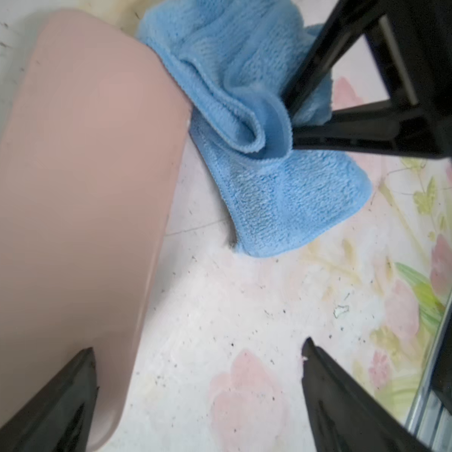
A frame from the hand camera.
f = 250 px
Q: Is the pink eyeglass case @ column 58, row 235 to the gripper's left or to its right?
A: left
Q: What move in the plane at right angles to the fingers makes the tool tip face the blue microfibre cloth @ column 274, row 195 head-on (millimetres)?
A: right: 42 mm; up: 34 mm
Q: Moving forward 200 mm along where it's aimed, does the hand stay short of the blue microfibre cloth @ column 274, row 195? Reply YES or NO.
A: NO
